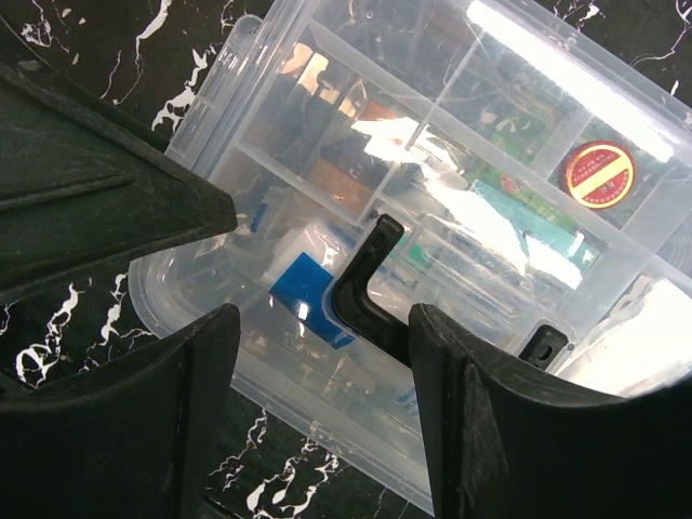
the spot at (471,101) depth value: 10.2 inches
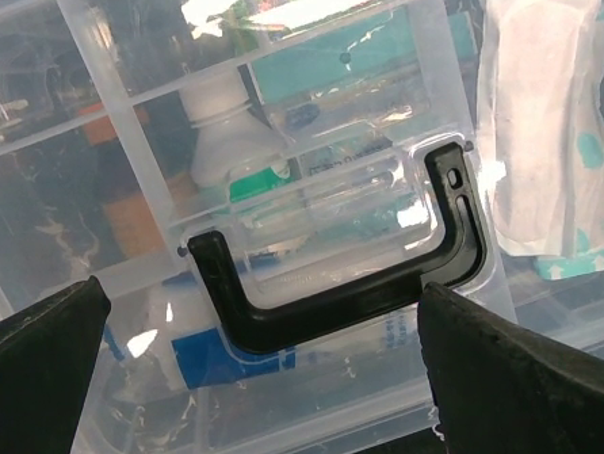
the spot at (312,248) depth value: 5.9 inches
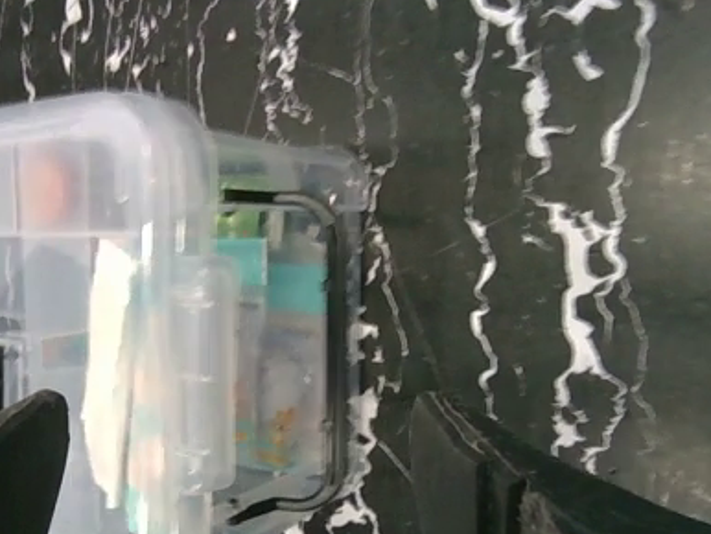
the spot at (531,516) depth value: 3.4 inches
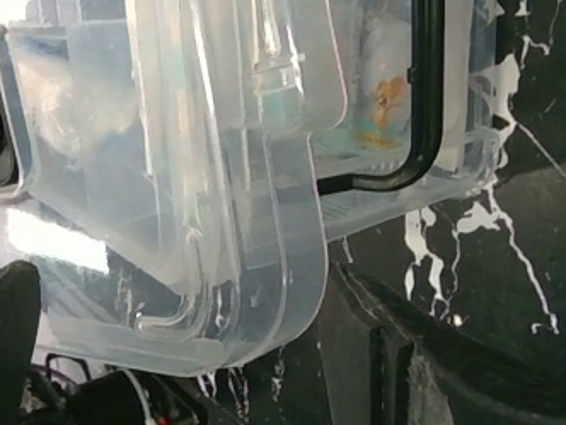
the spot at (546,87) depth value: 8.8 inches
